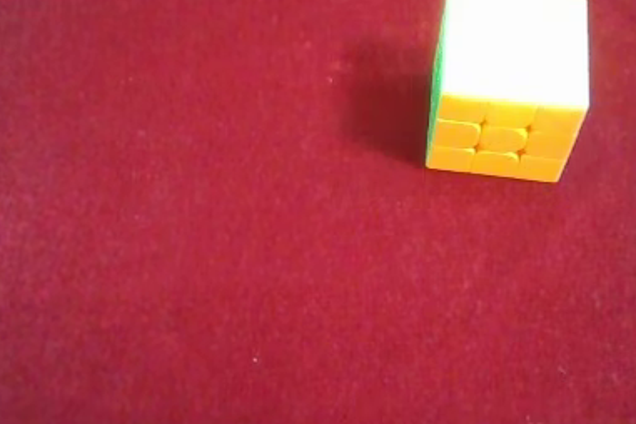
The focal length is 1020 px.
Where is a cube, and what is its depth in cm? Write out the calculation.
Position in the image: (508, 106)
Opposite edges: (435, 75), (587, 91)
Apparent size = sqrt((587 - 435)**2 + (91 - 75)**2) = 153 px
Physical size ~ 5.7 cm
Distance = focal length * physical size / apparent size = 1020 * 5.7 / 153 = 38.0 cm
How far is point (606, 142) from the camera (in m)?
0.44
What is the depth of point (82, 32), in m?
0.46
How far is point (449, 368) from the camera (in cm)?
38.0
